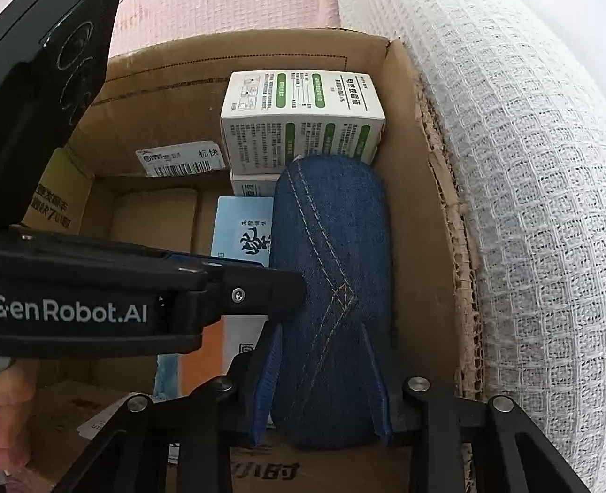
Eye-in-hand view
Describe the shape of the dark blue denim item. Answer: It is a long shape with rounded ends.
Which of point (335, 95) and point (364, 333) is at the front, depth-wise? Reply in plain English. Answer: Point (364, 333) is nearer.
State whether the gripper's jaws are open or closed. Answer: Partly open, around the denim item
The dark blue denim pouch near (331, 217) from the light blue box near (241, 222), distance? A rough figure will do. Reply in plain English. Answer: They're about 0.06 m apart.
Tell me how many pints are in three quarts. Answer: Six pints
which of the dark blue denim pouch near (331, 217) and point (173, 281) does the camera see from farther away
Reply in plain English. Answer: The dark blue denim pouch near (331, 217) lies farther out.
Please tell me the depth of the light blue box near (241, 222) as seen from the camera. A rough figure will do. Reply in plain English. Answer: 0.16 m, roughly.
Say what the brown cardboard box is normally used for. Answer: Storing or shipping things
